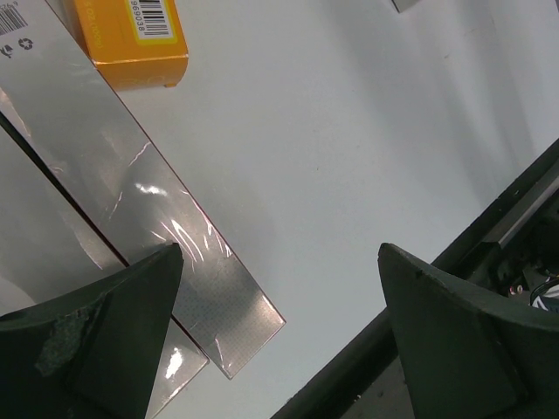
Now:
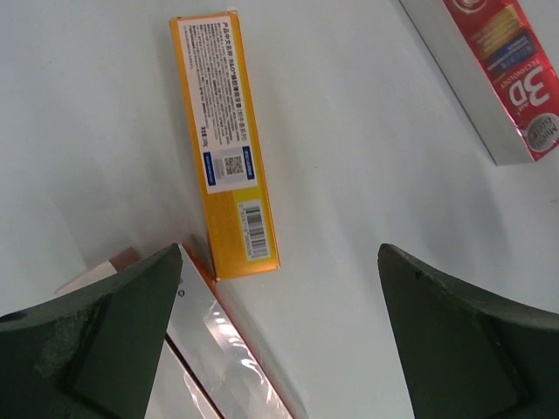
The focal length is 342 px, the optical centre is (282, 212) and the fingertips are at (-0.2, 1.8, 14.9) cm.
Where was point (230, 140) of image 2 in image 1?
out of view
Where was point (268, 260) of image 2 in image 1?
[170, 45]
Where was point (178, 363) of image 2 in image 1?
[31, 163]
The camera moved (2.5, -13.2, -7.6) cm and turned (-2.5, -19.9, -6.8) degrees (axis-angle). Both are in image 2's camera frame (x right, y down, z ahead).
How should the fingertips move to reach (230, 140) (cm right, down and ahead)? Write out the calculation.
Match in image 1: out of view, so can't triangulate
Depth by eye ≈ 24.2 cm
Right of the camera = (x - centre x) * depth / focal length = (230 - 282) * 24.2 / 342 = -3.7 cm
Down from the camera = (y - centre y) * depth / focal length = (140 - 212) * 24.2 / 342 = -5.1 cm
Offset = (right, down, depth) - fingertips = (-3.7, -5.1, 24.2) - (-0.2, 1.8, 14.9) = (-3.5, -6.9, 9.3) cm
Would closing now pinch that exact spot? no
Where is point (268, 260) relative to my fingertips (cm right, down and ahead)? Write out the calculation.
Match in image 1: (170, 45)
Lens distortion: small
With the camera's turn undone = (170, 45) rotated by (2.5, 19.9, 6.8) degrees = (312, 28)
Shift in y = 28 - 260 = -232 px
Pixels from centre = 28 - 212 = -184 px
Depth = (focal length * move down - pixels from centre * move ahead) / shift = (342 * (-13.2) - (-184) * (-7.6)) / (-232) = (-4514.4 - 1398.4) / (-232) = -5912.8 / (-232) = 25.5 cm
Right of the camera = (x - centre x) * depth / focal length = (268 - 282) * 25.5 / 342 = -1.0 cm
Down from the camera = (y - centre y) * depth / focal length = (260 - 212) * 25.5 / 342 = 3.6 cm
Offset = (right, down, depth) - fingertips = (-1.0, 3.6, 25.5) - (-0.2, 1.8, 14.9) = (-0.8, 1.8, 10.6) cm
Would closing now pinch that exact spot? no
